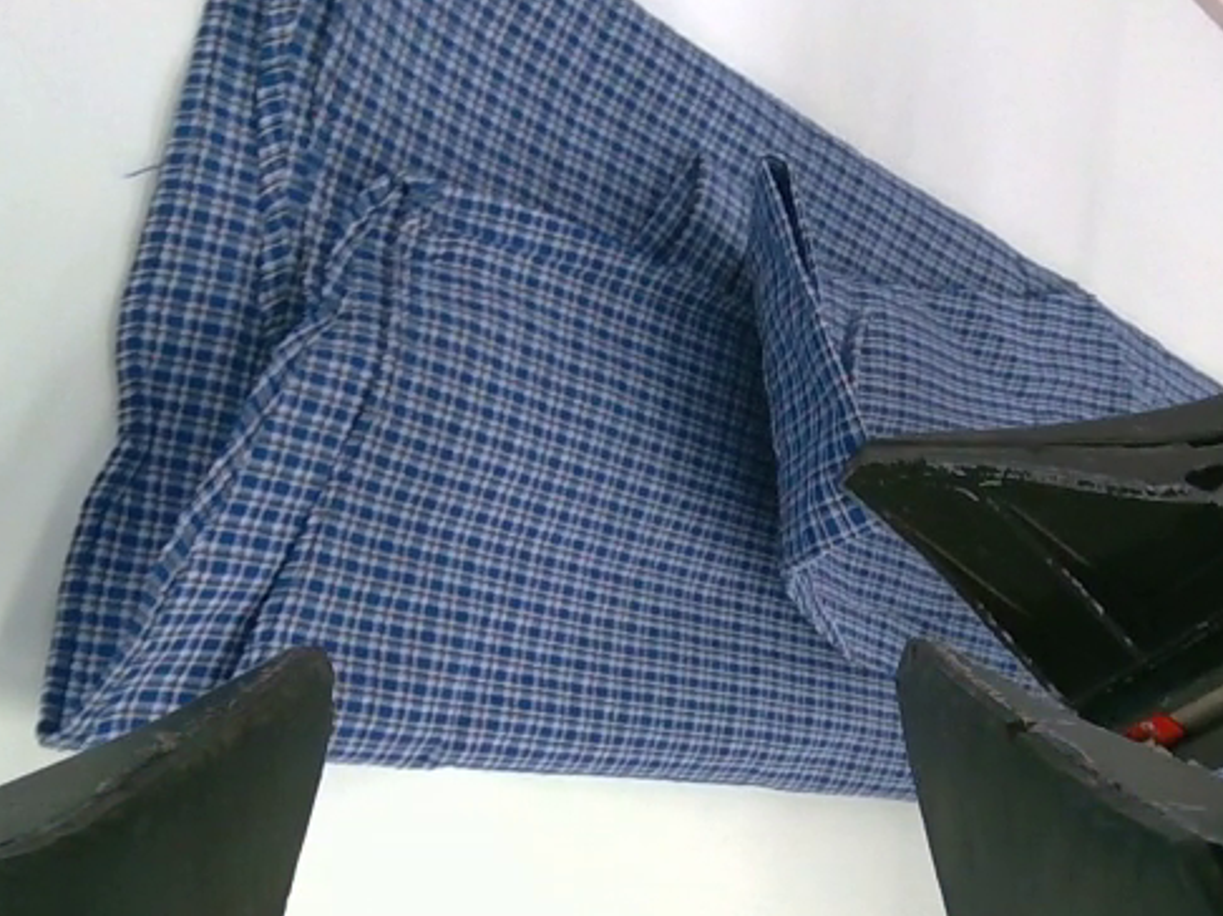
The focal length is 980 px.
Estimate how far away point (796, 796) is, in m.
0.376
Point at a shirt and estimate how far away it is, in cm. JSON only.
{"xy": [542, 494], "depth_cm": 29.0}
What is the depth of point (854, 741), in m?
0.368
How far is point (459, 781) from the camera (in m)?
0.300
